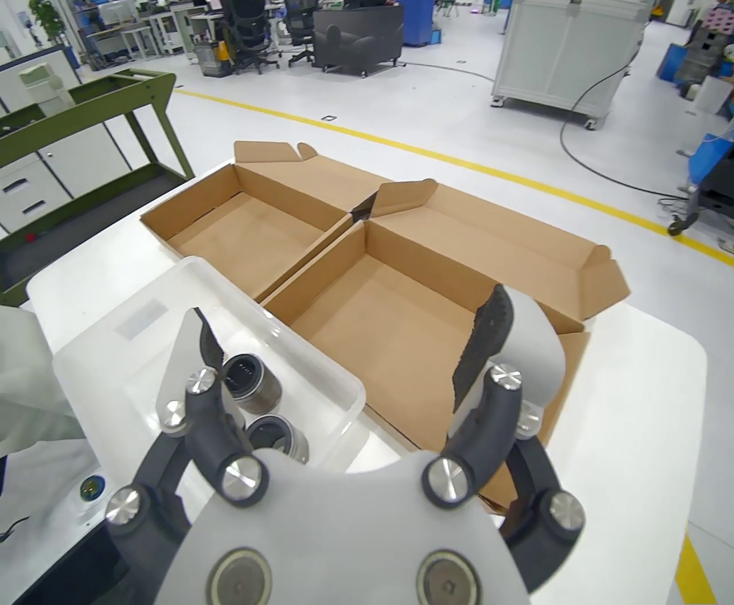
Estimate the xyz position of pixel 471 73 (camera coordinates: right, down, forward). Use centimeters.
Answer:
(138.5, -269.9, 325.3)

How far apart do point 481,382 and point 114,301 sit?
1.928 feet

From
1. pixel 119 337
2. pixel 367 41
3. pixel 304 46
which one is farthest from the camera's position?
pixel 304 46

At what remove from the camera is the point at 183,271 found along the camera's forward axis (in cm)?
36.1

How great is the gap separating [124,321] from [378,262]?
0.361 meters

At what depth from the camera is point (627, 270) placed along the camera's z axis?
1190 mm

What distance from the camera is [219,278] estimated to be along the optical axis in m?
0.335

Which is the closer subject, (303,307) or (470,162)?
(303,307)

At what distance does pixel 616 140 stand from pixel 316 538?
3083 millimetres

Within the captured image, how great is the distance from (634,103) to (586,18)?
53.75 inches

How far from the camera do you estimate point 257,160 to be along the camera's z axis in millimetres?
609

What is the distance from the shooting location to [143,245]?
532mm

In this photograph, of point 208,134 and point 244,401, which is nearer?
point 244,401

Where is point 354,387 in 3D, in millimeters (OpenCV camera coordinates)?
(-6, 89, 252)

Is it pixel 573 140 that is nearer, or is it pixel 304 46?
pixel 573 140

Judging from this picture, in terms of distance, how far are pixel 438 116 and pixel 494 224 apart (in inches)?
94.44

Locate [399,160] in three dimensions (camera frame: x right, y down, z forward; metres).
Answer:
(0.268, -0.904, 1.880)

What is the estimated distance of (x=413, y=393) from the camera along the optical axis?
33.4 centimetres

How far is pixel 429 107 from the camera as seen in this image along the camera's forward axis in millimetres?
2522

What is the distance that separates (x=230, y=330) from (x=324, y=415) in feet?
0.625

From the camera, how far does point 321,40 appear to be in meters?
3.203

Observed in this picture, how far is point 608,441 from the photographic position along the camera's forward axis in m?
0.286

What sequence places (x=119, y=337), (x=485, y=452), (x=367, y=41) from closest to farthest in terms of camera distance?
1. (x=485, y=452)
2. (x=119, y=337)
3. (x=367, y=41)
